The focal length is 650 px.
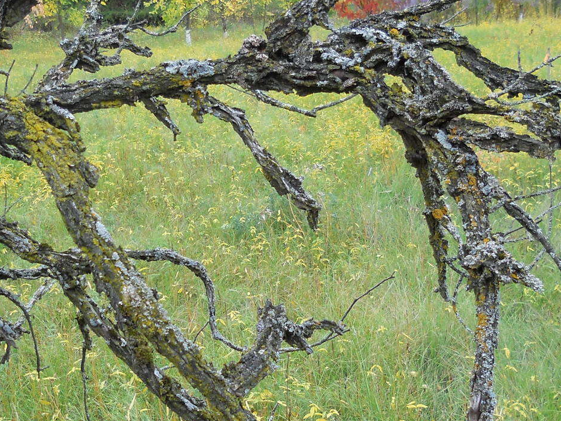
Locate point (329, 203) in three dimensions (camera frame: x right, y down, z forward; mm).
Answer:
(458, -57, 6373)

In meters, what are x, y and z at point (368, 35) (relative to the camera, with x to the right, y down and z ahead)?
(0.16, -0.32, 1.24)

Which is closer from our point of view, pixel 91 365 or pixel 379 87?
pixel 379 87

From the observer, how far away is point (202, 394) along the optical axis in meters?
1.17

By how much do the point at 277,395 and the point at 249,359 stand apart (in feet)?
8.63

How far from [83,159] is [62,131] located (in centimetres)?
9

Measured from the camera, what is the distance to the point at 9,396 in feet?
12.1

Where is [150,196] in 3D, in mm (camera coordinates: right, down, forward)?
(-1395, -142, 6895)

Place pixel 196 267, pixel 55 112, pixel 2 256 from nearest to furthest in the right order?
pixel 55 112 → pixel 196 267 → pixel 2 256

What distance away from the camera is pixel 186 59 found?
4.37 ft

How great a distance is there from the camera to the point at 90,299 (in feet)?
3.70

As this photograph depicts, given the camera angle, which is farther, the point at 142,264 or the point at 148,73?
the point at 142,264

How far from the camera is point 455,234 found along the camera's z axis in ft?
3.18

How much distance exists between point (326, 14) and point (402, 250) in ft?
14.2

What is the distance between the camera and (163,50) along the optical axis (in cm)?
1791

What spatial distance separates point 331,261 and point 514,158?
10.3 ft

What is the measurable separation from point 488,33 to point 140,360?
16.1 meters

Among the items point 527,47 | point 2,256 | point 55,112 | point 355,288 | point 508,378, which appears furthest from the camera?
point 527,47

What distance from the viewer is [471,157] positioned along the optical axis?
1.04 meters

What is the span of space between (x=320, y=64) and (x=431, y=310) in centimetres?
362

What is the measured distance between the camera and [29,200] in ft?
22.8

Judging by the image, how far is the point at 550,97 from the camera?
1.13 metres
